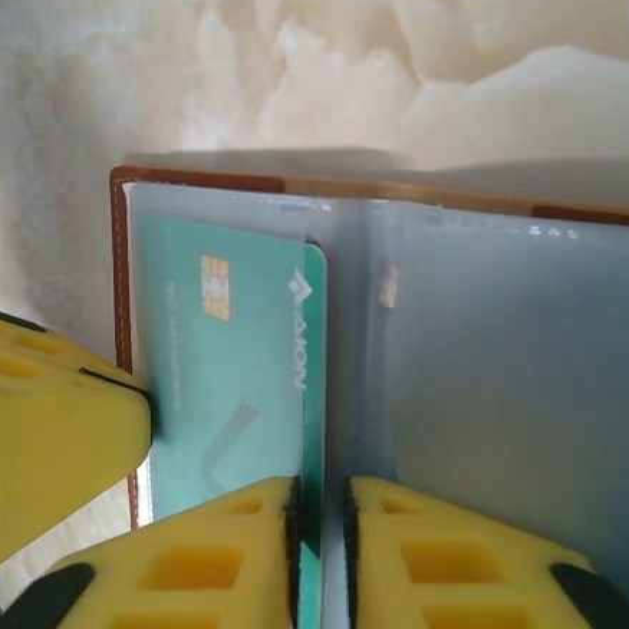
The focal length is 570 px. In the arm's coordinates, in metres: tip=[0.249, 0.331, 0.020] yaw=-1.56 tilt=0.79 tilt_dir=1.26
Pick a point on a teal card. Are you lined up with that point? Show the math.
Teal card: pixel (237, 372)
Going straight down, the gripper lands at: (324, 503)
Error right in the image: about -0.020 m
Error up in the image: about 0.019 m
Image right, in the arm's axes = (cos(yaw), sin(yaw)) = (cos(-1.56), sin(-1.56)) = (0.011, -1.000)
Image up, in the arm's axes = (-sin(yaw), cos(yaw)) = (1.000, 0.011)
Move = error right * image right + error up * image up = -0.020 * (0.011, -1.000) + 0.019 * (1.000, 0.011) = (0.019, 0.020) m
New position = tip + move = (0.249, 0.331) + (0.019, 0.020) = (0.268, 0.351) m
Distance to move = sqrt(0.019^2 + 0.020^2) = 0.028 m
Lined up (within 0.02 m)? 0.028 >= 0.02, so no
